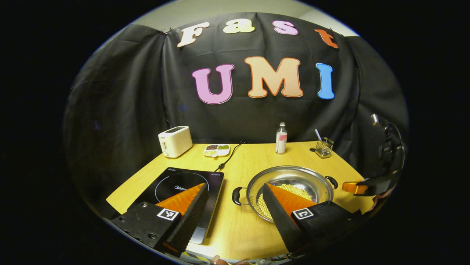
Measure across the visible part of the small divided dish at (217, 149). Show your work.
Real span ≈ 15.8 cm
Opposite edges: (203, 151), (229, 150)
Span in the image = √((229 − 203)² + (151 − 150)²) = 26 px
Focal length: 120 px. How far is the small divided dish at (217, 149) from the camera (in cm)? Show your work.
Distance from the camera = focal length × real span ÷ span in the image = 120 × 15.8 ÷ 26 = 72.9 cm
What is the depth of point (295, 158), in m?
0.563
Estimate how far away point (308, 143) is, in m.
0.723
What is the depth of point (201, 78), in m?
0.692
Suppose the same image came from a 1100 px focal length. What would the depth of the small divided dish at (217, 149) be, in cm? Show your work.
Distance from the camera = focal length × real span ÷ span in the image = 1100 × 15.8 ÷ 26 = 668.5 cm
